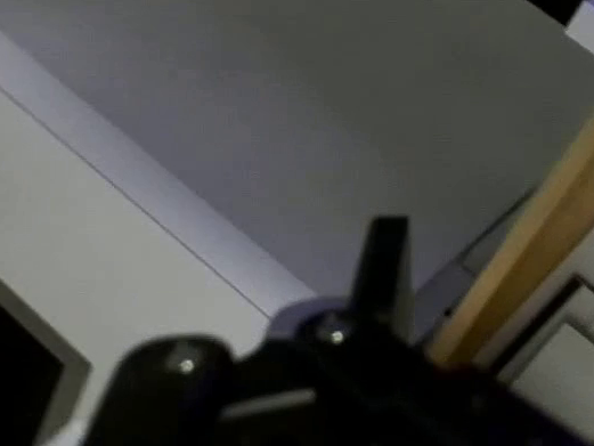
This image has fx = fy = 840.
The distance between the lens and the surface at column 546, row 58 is 997 mm.
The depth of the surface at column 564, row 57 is 1022 mm.
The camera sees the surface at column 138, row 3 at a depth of 725 mm.
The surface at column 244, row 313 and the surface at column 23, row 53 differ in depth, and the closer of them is the surface at column 244, row 313.
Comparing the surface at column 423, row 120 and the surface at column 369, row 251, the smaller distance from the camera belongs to the surface at column 369, row 251.
